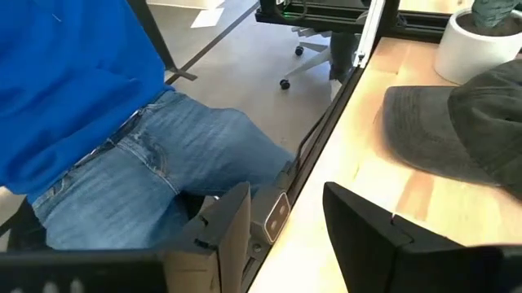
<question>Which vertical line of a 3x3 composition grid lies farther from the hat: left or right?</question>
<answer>left</answer>
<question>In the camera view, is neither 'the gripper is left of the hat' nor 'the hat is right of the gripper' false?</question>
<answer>yes</answer>
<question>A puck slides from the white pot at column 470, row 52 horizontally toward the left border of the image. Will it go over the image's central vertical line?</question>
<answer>yes</answer>
